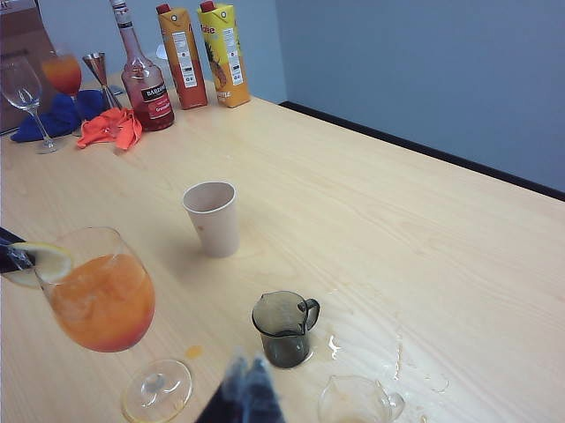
Taking the beige paper cup @ <213, 219> as the closer one, how much farther is the bottle @ <146, 84>? In centimeters, please. Answer: 39.1
Compute the depth of the goblet @ <100, 304> in camera coordinates. In centimeters, please. Answer: 31.0
Tell me how far into the scene the spot at <350, 39> sits, measured from the camera. In centimeters, please. Answer: 215.0
Give the range difference of the spot at <146, 72> relative to the spot at <423, 306>. In centimeters, please. Answer: 43.5
What's the range from the camera to the spot at <74, 92>? In centimeters, please. Answer: 98.5
Tell me the distance from the camera to the spot at <327, 211>. In centimeters, please. Answer: 64.5
the spot at <272, 180> or the spot at <473, 351> nearer to camera Answer: spot at <473, 351>
